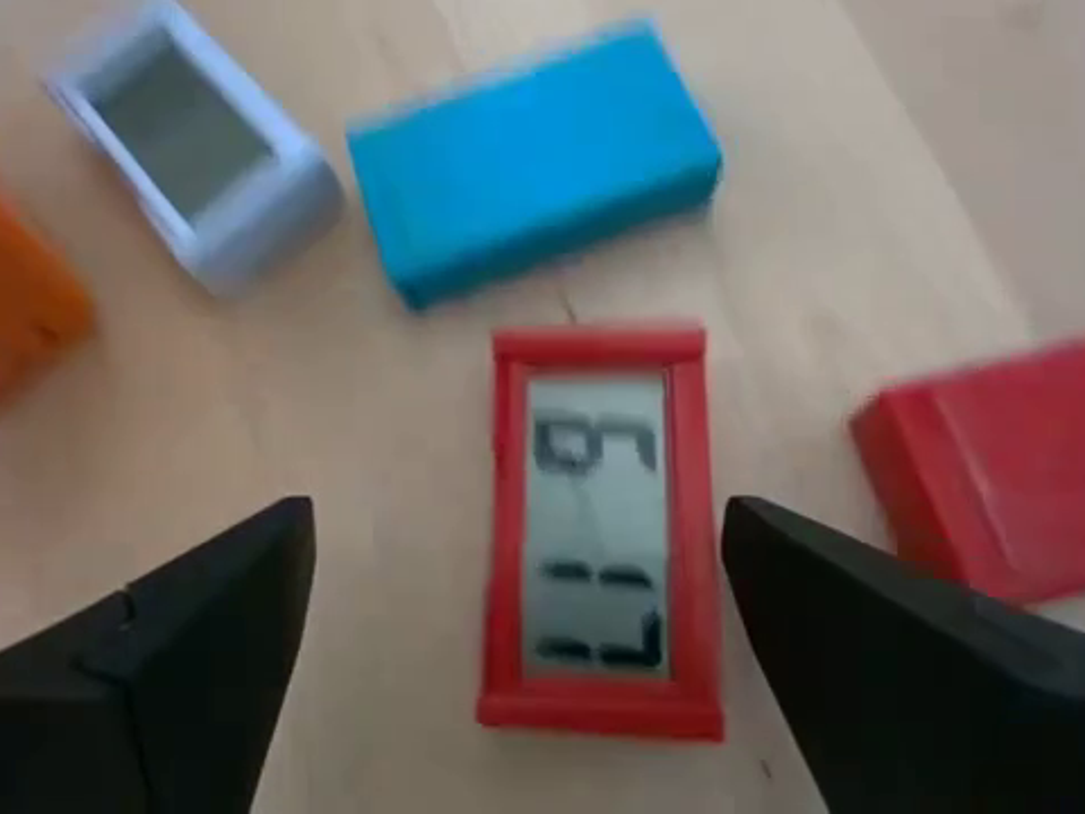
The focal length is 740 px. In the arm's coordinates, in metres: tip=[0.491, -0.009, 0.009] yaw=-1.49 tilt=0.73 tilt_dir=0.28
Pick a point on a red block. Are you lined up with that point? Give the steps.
Red block: pixel (1022, 451)
Spot straight below the gripper: (536, 536)
Offset right in the picture: about 0.069 m
Offset up in the picture: about 0.009 m
Picture right, in the arm's axes = (cos(yaw), sin(yaw)) = (cos(-1.49), sin(-1.49)) = (0.081, -0.997)
Picture up, in the arm's axes = (-sin(yaw), cos(yaw)) = (0.997, 0.081)
Move = offset right * picture right + offset up * picture up = 0.069 * (0.081, -0.997) + 0.009 * (0.997, 0.081) = (0.015, -0.068) m
Target = tip + move = (0.491, -0.009) + (0.015, -0.068) = (0.506, -0.077) m
Distance to move = sqrt(0.015^2 + (-0.068)^2) = 0.070 m
Lined up (within 0.02 m)? 0.070 >= 0.02, so no
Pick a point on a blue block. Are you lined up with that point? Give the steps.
Blue block: pixel (561, 154)
Spot straight below the gripper: (536, 536)
Offset right in the picture: about 0.007 m
Offset up in the picture: about 0.066 m
Picture right, in the arm's axes = (cos(yaw), sin(yaw)) = (cos(-1.49), sin(-1.49)) = (0.081, -0.997)
Picture up, in the arm's axes = (-sin(yaw), cos(yaw)) = (0.997, 0.081)
Move = offset right * picture right + offset up * picture up = 0.007 * (0.081, -0.997) + 0.066 * (0.997, 0.081) = (0.066, -0.002) m
Target = tip + move = (0.491, -0.009) + (0.066, -0.002) = (0.557, -0.011) m
Distance to move = sqrt(0.066^2 + (-0.002)^2) = 0.066 m
Lined up (within 0.02 m)? 0.066 >= 0.02, so no
